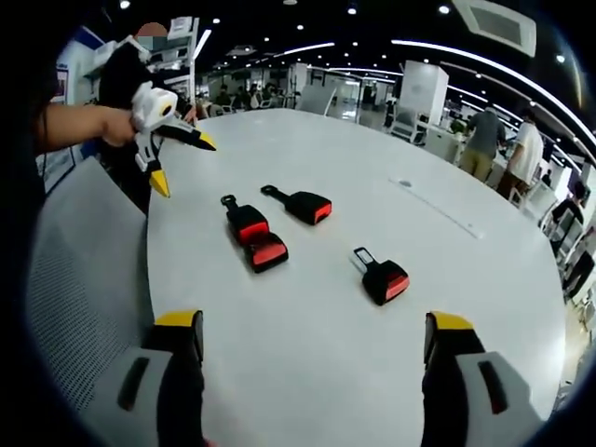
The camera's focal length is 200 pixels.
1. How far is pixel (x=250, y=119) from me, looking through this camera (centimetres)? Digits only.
117.9
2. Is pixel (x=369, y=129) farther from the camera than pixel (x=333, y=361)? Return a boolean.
true
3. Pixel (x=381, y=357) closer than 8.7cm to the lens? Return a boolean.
false
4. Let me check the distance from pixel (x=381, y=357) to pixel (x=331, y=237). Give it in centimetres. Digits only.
19.3
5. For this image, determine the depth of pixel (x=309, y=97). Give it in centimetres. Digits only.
163.6
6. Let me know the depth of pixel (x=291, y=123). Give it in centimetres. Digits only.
105.4
